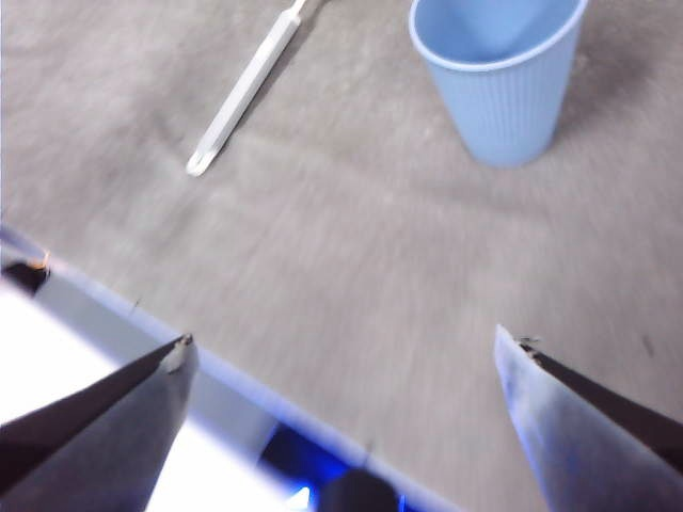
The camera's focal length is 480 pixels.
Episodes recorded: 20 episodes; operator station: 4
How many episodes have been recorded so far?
20 episodes

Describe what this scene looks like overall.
A light blue ribbed cup stands on a grey surface, with a thin white handle-like object lying to its left. Two gripper fingers reach in from the lower left and lower right. A pale edge crosses the lower left corner, with a bright white area and a blue glow beyond it.

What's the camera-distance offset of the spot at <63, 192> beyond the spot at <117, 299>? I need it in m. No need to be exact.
0.07 metres

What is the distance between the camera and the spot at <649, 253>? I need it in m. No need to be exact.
0.27 metres

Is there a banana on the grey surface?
No, there isn't one.

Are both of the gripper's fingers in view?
Yes, both are.

